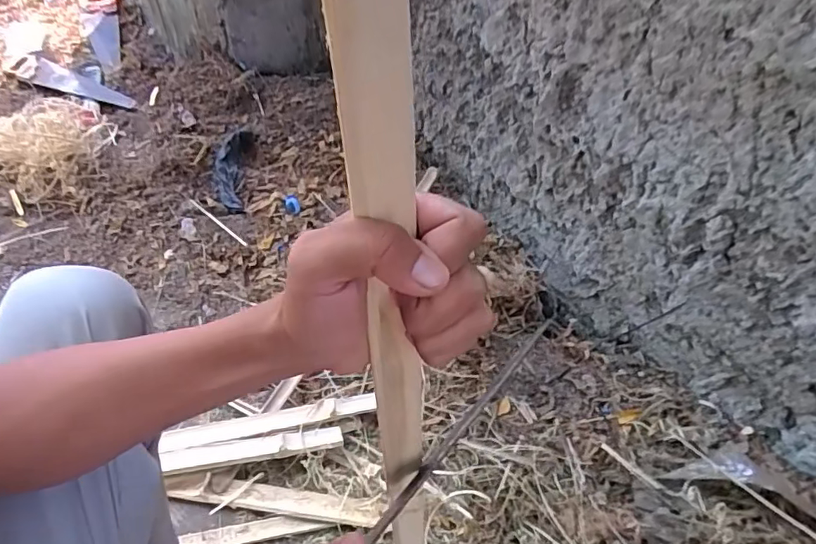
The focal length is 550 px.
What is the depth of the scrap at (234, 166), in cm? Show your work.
Endpoints: (245, 128), (229, 212)
Actual size ≈ 18.3 cm
Size in pixels = √((245 − 229)² + (212 − 128)²) = 86 px
Depth = focal length × actual size / size in pixels = 550 × 18.3 / 86 = 117.0 cm
